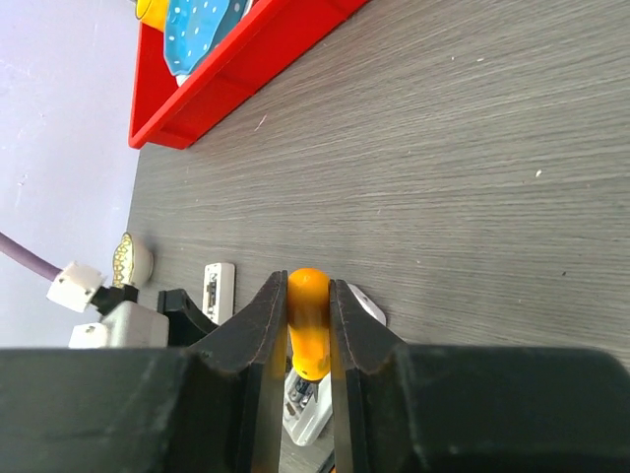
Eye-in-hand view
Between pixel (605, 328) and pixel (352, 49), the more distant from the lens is pixel (352, 49).
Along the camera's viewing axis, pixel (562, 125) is 8.3 inches out.
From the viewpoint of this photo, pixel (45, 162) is 27.3 inches away.
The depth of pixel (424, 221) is 10.5 inches.
